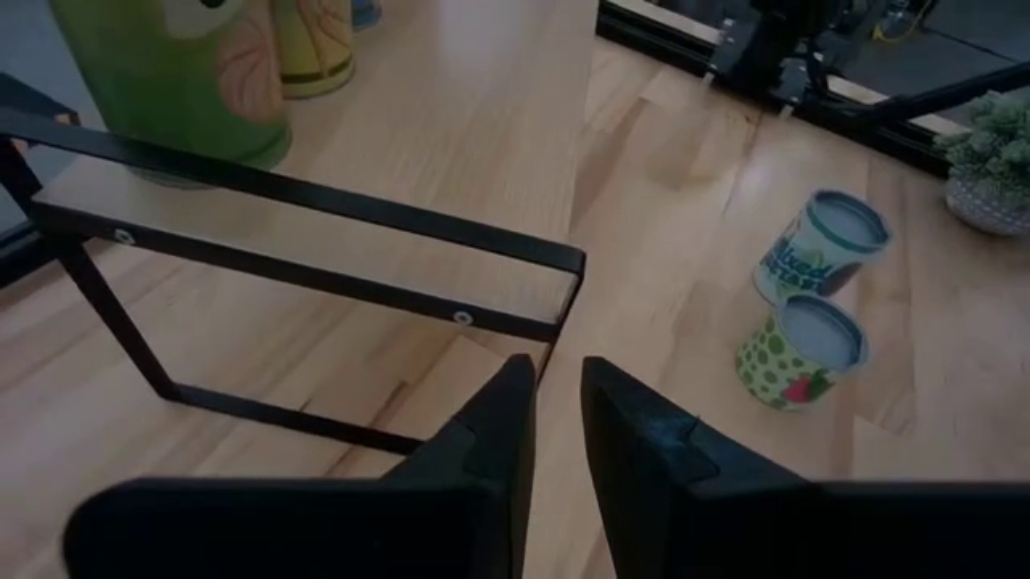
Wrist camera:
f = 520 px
Determine whether the silvery-topped can at (834, 238) is narrower than 4 in.
Answer:
yes
I want to know how far the silvery-topped can at (834, 238) is from the camera. Roughly is fine. Tell me briefly.
Answer:
About 15 in from the camera.
